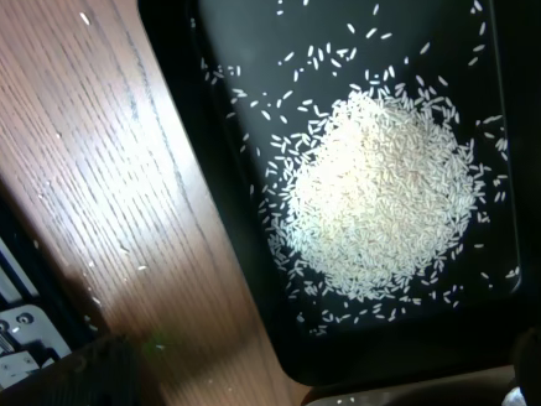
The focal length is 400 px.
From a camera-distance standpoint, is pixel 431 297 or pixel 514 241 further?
pixel 431 297

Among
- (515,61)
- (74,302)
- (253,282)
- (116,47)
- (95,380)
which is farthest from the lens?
(74,302)

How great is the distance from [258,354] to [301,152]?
0.172 metres

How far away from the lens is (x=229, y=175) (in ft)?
0.855

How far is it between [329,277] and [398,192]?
0.259 ft

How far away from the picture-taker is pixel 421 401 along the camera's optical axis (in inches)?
12.45

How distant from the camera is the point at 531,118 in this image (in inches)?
8.70

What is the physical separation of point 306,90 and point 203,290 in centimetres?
16.4

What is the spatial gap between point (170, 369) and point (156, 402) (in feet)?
0.144

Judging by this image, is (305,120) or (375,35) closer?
(375,35)

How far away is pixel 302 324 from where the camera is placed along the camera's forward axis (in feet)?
0.994

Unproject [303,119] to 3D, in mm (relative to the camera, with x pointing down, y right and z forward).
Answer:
(-51, 21, 245)

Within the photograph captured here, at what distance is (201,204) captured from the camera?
0.280 meters

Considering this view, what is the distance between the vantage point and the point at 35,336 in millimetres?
306

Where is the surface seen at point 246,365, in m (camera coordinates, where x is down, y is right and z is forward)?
(0.134, -0.019, 0.332)

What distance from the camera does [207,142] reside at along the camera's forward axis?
250 millimetres

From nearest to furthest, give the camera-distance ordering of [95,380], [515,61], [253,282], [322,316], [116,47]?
[95,380] → [515,61] → [116,47] → [253,282] → [322,316]

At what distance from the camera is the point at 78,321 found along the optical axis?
323mm

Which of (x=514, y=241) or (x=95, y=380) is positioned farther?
(x=514, y=241)

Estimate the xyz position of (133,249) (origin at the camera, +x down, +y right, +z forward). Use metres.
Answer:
(0.033, -0.097, 0.301)

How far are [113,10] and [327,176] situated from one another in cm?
15.6

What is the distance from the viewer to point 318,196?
26.2 cm

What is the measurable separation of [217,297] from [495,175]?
0.703 feet
